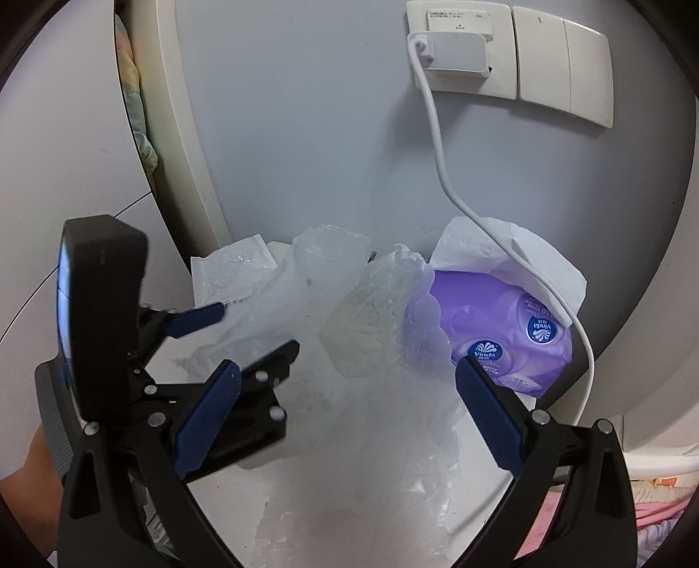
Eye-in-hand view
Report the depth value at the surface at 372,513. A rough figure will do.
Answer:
14 cm
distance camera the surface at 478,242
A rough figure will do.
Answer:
18 cm
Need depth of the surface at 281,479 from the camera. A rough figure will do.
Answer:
17 cm
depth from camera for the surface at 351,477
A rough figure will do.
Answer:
17 cm
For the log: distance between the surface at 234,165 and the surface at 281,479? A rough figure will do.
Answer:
39 cm
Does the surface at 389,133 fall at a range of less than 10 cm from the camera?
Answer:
no
